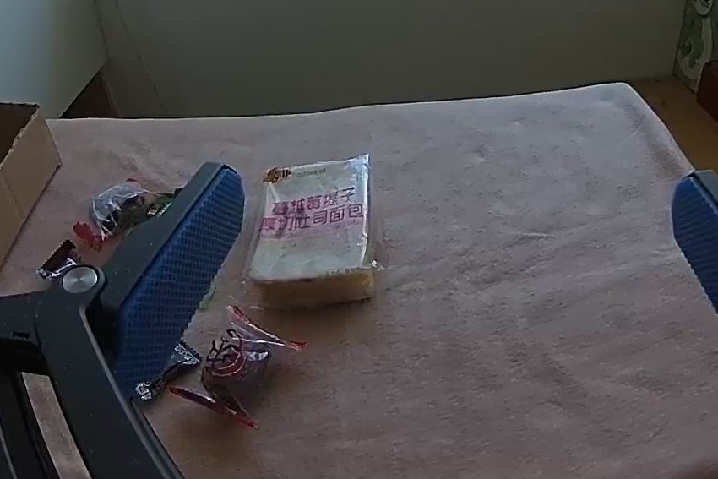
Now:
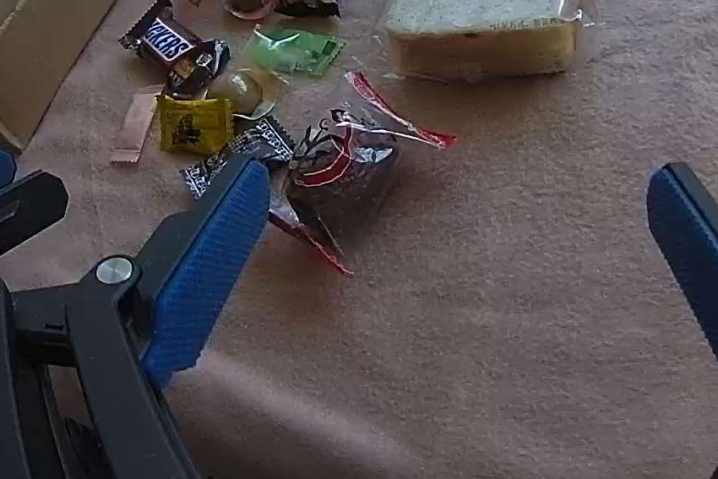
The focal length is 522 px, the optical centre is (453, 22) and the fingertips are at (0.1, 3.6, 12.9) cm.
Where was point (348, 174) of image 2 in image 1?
[244, 368]
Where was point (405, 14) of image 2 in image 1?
[260, 267]
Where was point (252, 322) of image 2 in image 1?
[193, 468]
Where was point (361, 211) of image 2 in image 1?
[254, 392]
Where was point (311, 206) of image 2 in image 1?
[225, 386]
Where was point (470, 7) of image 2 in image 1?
[303, 262]
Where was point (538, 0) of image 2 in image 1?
[347, 256]
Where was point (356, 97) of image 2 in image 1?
[237, 321]
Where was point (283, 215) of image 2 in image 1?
[203, 396]
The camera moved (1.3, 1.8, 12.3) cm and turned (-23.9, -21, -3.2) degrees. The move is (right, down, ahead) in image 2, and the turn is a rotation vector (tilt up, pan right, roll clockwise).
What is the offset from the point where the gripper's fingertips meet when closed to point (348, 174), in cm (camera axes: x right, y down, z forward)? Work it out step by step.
Match in image 1: (244, 368)
Lens distortion: too large to triangulate
Estimated depth ≈ 16.9 cm
Right of the camera ≈ -3.6 cm
Down from the camera ≈ 5.2 cm
Offset = (right, down, depth) - fingertips = (-3.6, 5.2, 16.9) - (0.1, 3.6, 12.9) = (-3.7, 1.6, 4.0) cm
Between the fingers? no
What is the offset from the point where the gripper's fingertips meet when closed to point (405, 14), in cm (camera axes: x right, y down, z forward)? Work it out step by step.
Match in image 1: (260, 267)
Lens distortion: too large to triangulate
Estimated depth ≈ 22.1 cm
Right of the camera = (x - centre x) * depth / focal length = (405 - 453) * 22.1 / 522 = -2.0 cm
Down from the camera = (y - centre y) * depth / focal length = (14 - 22) * 22.1 / 522 = -0.3 cm
Offset = (right, down, depth) - fingertips = (-2.0, -0.3, 22.1) - (0.1, 3.6, 12.9) = (-2.1, -3.9, 9.2) cm
Between the fingers? no
